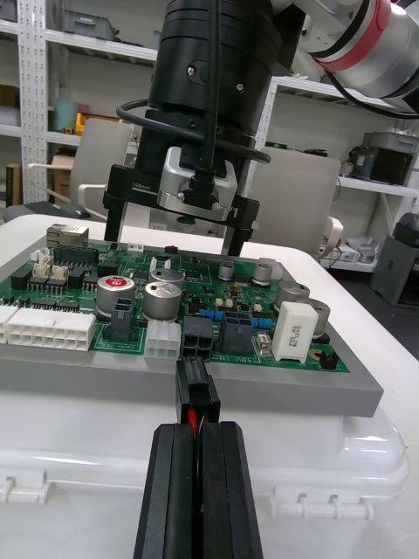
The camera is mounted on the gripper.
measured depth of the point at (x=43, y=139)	2.200 m.
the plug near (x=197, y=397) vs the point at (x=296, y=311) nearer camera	The plug near (x=197, y=397).
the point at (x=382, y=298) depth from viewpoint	2.615 m.
